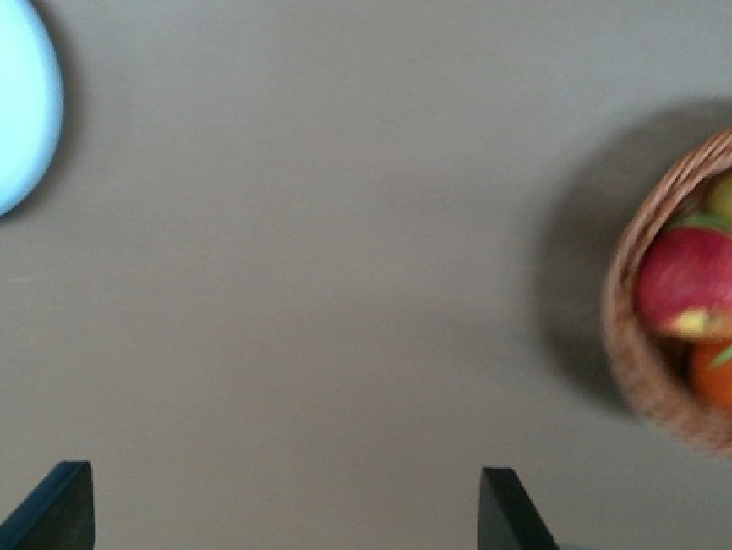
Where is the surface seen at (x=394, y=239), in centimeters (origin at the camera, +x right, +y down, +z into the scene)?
(2.0, -2.6, 48.4)

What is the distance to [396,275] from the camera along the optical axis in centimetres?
49.2

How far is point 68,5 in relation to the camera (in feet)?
1.409

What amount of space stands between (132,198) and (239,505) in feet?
0.866

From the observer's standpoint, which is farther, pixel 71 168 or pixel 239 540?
pixel 239 540

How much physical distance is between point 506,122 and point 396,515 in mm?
325

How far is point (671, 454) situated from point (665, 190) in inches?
9.52

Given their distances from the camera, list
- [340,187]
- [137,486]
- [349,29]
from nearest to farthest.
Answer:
[349,29], [340,187], [137,486]

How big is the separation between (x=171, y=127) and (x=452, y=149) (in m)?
0.200

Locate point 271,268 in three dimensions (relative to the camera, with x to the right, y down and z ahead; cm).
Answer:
(-7.1, -0.5, 48.6)

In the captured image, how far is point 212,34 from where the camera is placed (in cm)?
43.9

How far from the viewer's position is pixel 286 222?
478 mm

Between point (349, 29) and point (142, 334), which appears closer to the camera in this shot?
point (349, 29)

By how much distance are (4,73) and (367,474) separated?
406mm

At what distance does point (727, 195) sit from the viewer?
0.439 metres

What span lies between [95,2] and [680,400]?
0.493m

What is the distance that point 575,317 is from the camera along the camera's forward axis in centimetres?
50.7

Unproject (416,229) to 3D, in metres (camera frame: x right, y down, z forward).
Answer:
(0.036, -0.034, 0.483)

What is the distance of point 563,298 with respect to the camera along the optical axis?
50.3 cm

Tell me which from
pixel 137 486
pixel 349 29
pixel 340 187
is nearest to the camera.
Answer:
pixel 349 29

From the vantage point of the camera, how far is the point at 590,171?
18.78 inches

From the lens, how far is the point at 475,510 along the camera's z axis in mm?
550

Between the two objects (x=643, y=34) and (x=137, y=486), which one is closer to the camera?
(x=643, y=34)
